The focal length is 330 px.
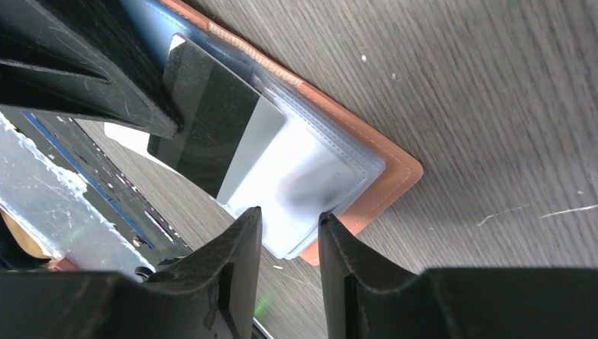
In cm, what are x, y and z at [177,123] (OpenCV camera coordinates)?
(-5.6, -2.1, 15.2)

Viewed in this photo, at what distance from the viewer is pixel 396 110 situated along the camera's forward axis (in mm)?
116

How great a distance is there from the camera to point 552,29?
8.3 cm

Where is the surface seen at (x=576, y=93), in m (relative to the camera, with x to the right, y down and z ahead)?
(0.075, -0.020, 0.088)

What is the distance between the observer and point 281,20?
0.116 metres

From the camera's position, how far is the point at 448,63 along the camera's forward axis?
0.099 meters

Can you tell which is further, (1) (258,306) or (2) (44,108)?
(1) (258,306)

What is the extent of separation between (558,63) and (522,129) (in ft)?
0.068

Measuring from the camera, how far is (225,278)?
2.88 inches

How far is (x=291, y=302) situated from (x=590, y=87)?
0.228 meters

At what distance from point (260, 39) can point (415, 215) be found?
3.80 inches

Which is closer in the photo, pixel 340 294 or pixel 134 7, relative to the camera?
pixel 340 294

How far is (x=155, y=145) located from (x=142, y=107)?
0.031m

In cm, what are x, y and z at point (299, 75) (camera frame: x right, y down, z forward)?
(0.0, -3.6, 12.7)

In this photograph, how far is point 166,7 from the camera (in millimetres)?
128

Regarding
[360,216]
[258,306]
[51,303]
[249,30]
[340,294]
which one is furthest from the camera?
[258,306]

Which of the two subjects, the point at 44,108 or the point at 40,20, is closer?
the point at 40,20

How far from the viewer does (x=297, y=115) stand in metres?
0.126

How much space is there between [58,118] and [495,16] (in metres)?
0.296

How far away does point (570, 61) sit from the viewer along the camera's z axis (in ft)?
0.280

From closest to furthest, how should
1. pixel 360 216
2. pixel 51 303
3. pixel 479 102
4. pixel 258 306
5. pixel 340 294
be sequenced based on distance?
1. pixel 51 303
2. pixel 340 294
3. pixel 479 102
4. pixel 360 216
5. pixel 258 306

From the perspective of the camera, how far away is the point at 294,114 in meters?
0.127

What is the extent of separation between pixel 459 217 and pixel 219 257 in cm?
9.6
